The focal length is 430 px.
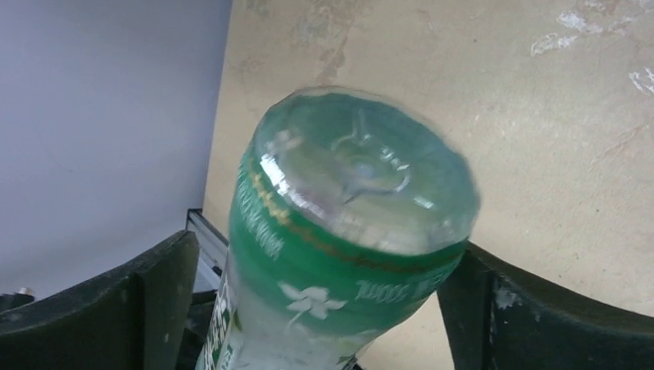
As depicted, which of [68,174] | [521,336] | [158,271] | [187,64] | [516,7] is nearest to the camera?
[521,336]

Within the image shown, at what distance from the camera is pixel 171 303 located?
0.397ft

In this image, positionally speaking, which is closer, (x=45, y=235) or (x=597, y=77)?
(x=597, y=77)

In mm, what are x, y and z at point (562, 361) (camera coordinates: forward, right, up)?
(70, 39, -29)

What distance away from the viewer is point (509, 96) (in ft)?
1.168

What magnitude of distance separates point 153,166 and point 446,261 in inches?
28.78

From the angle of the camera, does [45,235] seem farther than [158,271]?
Yes

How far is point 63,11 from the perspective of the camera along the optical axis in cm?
59.5

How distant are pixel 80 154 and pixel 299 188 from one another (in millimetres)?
696

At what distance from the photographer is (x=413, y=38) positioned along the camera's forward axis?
1.412 feet

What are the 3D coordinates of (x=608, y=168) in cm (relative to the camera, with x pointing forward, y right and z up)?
(30.2, 19.8, 1.1)

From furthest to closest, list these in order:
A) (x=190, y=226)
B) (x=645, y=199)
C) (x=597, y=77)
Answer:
(x=190, y=226) > (x=597, y=77) > (x=645, y=199)

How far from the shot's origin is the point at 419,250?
10.0 cm

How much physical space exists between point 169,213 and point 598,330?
818mm

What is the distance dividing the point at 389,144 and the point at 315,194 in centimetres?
3.1

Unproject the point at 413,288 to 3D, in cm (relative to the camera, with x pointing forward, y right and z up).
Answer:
(10.1, 2.1, -2.5)

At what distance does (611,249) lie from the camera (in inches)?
11.86

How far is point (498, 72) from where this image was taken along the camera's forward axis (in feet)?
1.190

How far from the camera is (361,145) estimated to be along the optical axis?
11.2cm

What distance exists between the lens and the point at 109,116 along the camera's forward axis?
679mm

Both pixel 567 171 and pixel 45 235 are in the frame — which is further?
pixel 45 235

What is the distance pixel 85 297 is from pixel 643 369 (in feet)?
0.311
